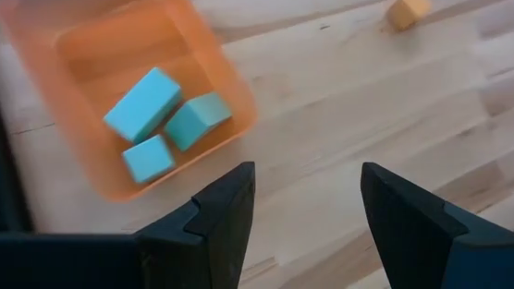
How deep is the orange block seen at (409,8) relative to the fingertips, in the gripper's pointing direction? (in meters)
Approx. 0.259 m
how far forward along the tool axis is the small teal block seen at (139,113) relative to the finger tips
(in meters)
Approx. 0.141 m
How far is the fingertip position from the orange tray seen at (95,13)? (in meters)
Approx. 0.289 m
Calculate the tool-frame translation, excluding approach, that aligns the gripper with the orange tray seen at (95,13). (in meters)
Left 0.193 m, up 0.060 m
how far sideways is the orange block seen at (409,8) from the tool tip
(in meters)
Right 0.127 m
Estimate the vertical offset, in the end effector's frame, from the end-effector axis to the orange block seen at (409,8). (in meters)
Up 0.065 m
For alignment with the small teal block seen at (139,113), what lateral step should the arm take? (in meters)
Left 0.133 m
